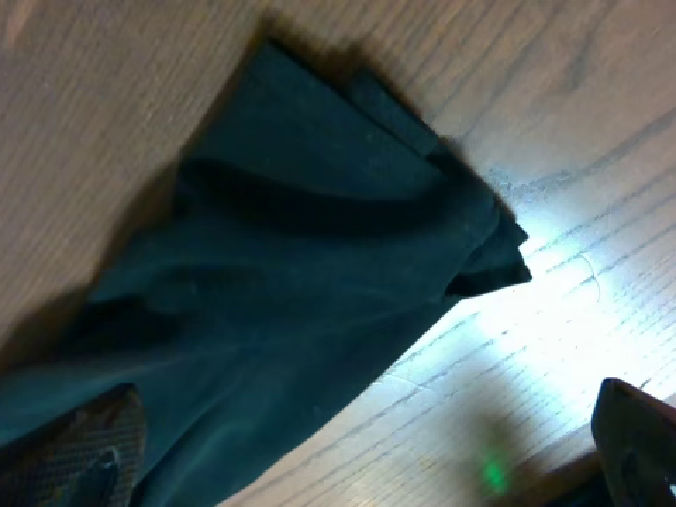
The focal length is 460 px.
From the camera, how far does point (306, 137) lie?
19.3cm

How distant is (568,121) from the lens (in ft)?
0.62

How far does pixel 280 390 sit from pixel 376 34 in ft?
0.62

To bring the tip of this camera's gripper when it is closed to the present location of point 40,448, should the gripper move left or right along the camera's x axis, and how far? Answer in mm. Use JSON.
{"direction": "left", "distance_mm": 51}

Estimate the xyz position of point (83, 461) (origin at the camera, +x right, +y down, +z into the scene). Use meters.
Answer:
(-0.044, 0.036, 0.081)

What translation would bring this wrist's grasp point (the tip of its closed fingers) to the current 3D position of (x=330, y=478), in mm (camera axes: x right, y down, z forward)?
(-10, 111, 201)

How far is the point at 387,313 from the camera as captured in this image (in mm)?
225

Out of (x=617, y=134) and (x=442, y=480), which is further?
(x=442, y=480)

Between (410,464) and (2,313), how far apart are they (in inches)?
9.78

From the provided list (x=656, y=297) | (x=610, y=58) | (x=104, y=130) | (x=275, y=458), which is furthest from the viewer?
(x=275, y=458)

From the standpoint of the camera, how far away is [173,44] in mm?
187

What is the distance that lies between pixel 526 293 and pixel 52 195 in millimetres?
234

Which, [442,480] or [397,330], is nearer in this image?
[397,330]

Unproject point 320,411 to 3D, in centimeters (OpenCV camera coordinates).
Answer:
(-1.0, 9.2, 26.6)

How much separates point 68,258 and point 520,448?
0.28 meters

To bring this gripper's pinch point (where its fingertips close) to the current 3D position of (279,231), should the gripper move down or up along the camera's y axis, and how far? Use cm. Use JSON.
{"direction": "up", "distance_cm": 4.4}

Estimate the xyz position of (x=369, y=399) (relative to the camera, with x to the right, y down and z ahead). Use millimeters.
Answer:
(19, 85, 265)

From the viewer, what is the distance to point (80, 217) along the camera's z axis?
22.3cm

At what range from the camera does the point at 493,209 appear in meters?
0.19

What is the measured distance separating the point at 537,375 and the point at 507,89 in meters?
0.16

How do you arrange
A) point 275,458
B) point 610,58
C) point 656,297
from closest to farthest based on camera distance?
point 610,58 < point 656,297 < point 275,458

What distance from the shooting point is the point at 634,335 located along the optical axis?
23.6 centimetres

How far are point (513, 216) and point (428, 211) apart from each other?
4.6 centimetres

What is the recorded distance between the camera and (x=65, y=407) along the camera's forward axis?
0.831ft

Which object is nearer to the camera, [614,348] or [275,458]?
[614,348]

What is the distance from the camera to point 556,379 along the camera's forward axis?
0.25 metres

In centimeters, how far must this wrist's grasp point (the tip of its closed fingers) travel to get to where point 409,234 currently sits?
11.4
